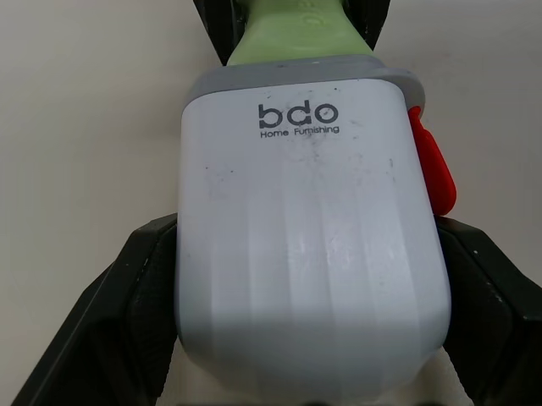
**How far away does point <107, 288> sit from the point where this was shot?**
roughly 6.3 cm

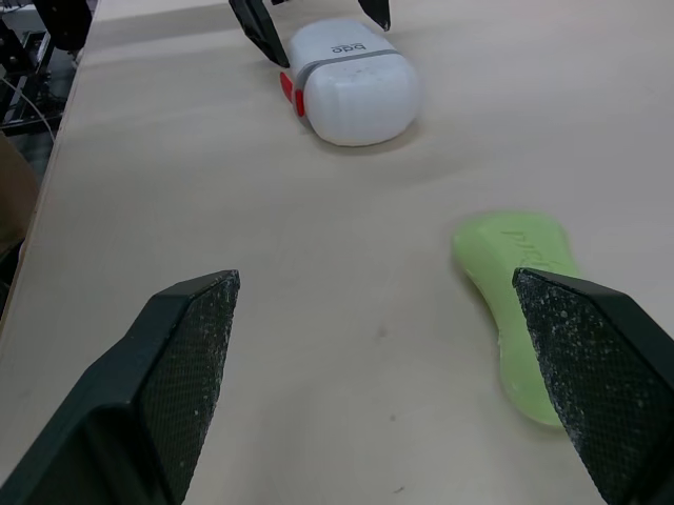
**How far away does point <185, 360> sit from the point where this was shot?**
roughly 6.9 cm

